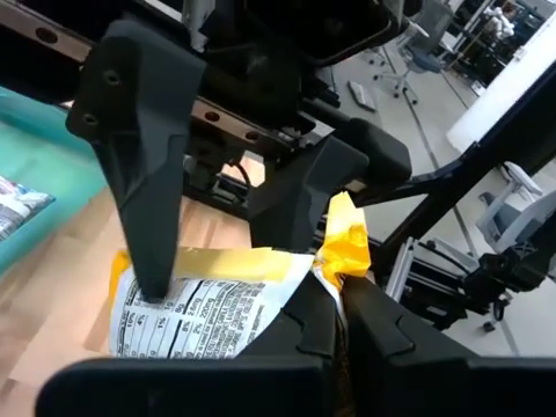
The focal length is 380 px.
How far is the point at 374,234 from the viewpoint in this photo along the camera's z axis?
779mm

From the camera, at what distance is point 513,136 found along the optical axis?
1.643 ft

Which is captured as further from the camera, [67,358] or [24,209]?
[24,209]

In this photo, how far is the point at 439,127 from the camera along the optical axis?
14.807ft

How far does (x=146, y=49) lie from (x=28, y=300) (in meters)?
0.394

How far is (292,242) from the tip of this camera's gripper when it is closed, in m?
0.039

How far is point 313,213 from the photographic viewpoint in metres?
0.154

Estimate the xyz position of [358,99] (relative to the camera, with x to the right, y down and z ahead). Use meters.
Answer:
(0.244, -0.331, 1.125)

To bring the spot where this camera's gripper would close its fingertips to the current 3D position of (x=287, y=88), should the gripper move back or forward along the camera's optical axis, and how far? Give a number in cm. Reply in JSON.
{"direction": "forward", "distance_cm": 5.3}

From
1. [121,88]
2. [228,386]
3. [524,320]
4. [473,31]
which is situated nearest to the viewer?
[228,386]

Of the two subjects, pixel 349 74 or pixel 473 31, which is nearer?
pixel 349 74

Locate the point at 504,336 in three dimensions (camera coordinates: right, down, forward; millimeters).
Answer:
(1376, 778, 2184)

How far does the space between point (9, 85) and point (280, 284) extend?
122mm

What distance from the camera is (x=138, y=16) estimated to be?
0.130 meters

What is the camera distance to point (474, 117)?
4013 mm

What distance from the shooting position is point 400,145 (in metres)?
0.194

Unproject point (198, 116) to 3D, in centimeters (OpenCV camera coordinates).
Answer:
(-3.3, -3.9, 16.1)

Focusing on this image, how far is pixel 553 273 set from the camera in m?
1.972

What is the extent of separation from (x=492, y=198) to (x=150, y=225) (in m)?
2.443

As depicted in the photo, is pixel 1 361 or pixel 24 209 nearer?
pixel 1 361

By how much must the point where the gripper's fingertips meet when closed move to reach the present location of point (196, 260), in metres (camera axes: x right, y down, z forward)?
(-0.042, -0.004, 0.014)

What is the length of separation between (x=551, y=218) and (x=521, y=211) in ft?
4.981

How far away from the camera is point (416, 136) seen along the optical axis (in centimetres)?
387.9

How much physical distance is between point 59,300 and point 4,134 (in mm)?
276

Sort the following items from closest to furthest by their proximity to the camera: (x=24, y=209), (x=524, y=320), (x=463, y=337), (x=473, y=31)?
(x=24, y=209) < (x=463, y=337) < (x=524, y=320) < (x=473, y=31)

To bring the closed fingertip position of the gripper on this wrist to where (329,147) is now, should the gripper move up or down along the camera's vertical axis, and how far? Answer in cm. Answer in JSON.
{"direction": "up", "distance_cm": 4.6}

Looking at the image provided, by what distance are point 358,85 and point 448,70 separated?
4611 millimetres
